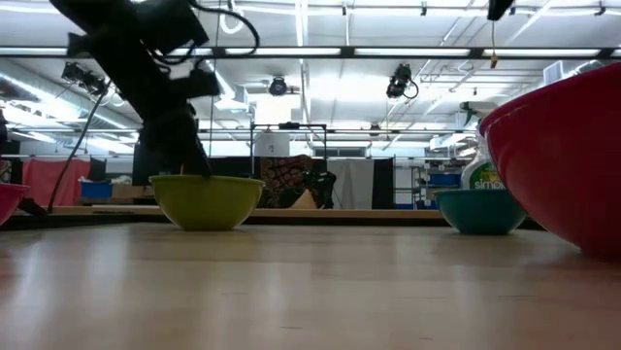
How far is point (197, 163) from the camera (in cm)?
42.0
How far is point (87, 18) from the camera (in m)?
0.37
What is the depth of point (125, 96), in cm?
38.2
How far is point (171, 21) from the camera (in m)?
0.37
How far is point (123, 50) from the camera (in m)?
0.37
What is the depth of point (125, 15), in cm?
38.3
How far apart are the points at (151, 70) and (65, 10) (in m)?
0.11
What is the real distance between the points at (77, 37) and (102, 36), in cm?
3.4
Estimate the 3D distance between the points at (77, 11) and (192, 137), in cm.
19.1
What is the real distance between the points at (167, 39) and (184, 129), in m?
0.12
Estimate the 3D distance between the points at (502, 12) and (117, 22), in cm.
44.0
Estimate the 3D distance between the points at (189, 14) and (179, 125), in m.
0.14
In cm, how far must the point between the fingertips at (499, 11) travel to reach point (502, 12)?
1.5
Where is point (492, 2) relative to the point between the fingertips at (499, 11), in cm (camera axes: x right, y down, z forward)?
0.1, -1.5, 1.2
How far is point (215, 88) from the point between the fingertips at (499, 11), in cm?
32.3
